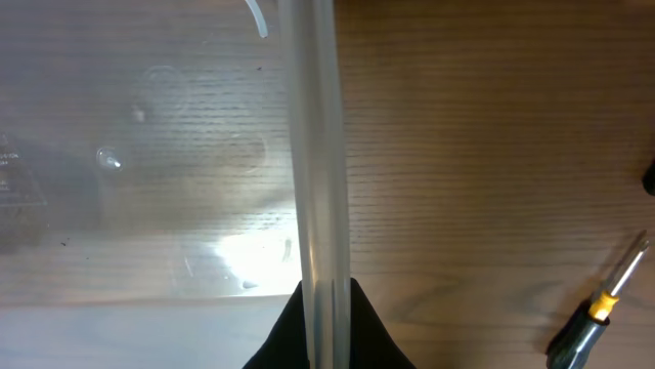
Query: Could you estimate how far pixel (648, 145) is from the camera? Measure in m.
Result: 0.186 m
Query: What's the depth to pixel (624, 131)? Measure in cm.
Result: 18.1 cm
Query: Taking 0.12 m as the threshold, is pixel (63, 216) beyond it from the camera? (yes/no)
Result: yes
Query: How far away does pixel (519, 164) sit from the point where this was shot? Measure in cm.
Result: 18.8 cm
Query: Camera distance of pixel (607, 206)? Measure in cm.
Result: 20.8 cm
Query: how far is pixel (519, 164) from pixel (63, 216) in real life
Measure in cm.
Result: 26.1 cm
